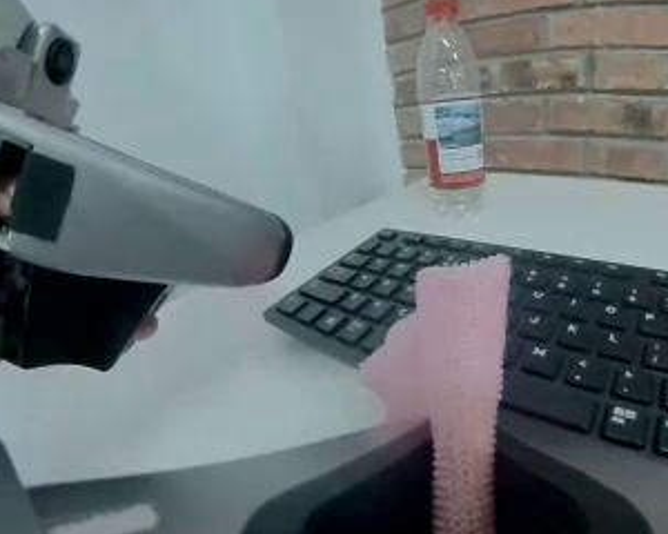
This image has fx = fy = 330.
Is it the spot at (295, 183) or the pink cloth near (466, 341) that's closer to the camera? Reply in plain English. the pink cloth near (466, 341)
Work out how far the spot at (586, 297) is from the camera's viewpoint. Reply in plain English. 13.5 cm, roughly.
For my depth test, please say which of the spot at (475, 479) and the spot at (640, 310) is the farther object. Reply in plain English. the spot at (640, 310)
From this vantage point, how far off is the spot at (234, 1)? Reply in plain English. Depth: 43.7 cm.
